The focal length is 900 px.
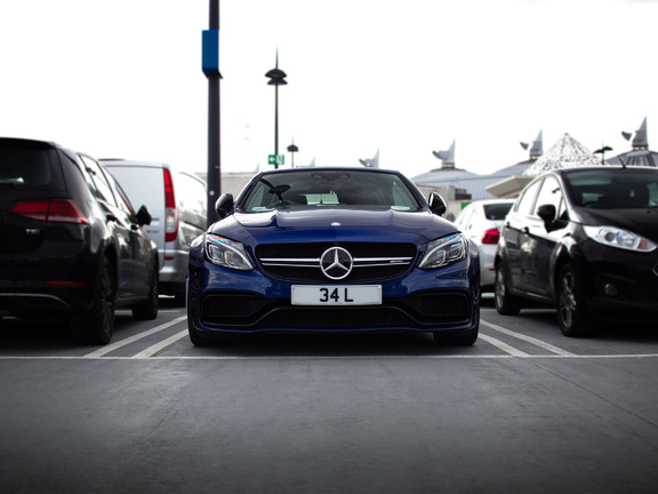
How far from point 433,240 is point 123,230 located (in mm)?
2911

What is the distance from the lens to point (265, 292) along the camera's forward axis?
591 cm

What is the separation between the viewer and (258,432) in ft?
12.6

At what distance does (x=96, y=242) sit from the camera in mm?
6556

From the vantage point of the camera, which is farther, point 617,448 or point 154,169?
point 154,169

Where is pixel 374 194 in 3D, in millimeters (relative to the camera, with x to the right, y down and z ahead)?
(367, -423, 7294)

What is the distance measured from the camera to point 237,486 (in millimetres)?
3034

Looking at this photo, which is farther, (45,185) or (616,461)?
(45,185)

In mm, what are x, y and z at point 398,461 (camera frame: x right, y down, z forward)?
(259, 802, 3357)

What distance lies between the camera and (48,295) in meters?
6.21

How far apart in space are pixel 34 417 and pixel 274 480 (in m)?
1.55

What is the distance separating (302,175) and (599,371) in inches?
123

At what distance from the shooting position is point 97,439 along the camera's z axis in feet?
12.2

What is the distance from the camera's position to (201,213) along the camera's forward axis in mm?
12952

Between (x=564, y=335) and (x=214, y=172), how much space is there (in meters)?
8.42

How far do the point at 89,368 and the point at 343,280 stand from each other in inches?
67.1

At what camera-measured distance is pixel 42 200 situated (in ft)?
20.7

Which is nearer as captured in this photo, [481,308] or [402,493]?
[402,493]

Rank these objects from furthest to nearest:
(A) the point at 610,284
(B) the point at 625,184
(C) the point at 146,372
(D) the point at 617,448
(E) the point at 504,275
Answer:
(E) the point at 504,275 > (B) the point at 625,184 > (A) the point at 610,284 > (C) the point at 146,372 > (D) the point at 617,448

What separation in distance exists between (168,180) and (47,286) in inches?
196

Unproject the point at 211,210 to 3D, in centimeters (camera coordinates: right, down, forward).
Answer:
(-185, -57, 1420)

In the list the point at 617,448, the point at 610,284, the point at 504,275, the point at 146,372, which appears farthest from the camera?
the point at 504,275

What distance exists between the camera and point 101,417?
4.13m
